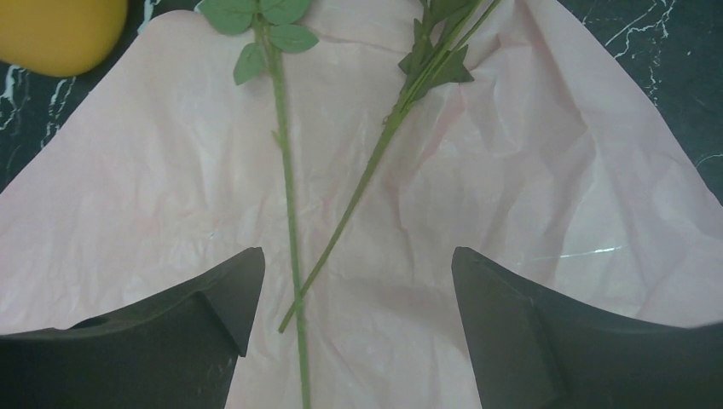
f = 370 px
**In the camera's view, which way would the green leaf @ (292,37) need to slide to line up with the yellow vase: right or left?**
Left

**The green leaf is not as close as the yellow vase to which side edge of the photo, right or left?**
Left

